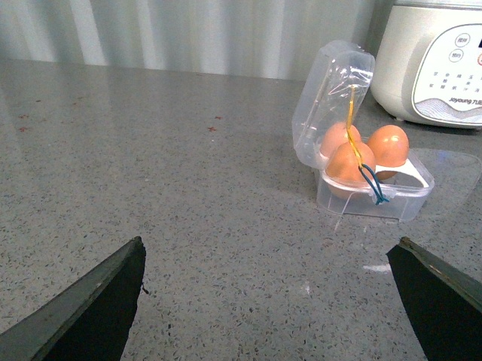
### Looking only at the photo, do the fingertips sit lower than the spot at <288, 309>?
No.

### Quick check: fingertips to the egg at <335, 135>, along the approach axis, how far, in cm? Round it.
19 centimetres.

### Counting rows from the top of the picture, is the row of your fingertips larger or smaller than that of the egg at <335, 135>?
Larger.

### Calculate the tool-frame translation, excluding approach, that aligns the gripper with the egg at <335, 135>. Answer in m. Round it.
Right by 0.08 metres, down by 0.03 metres.

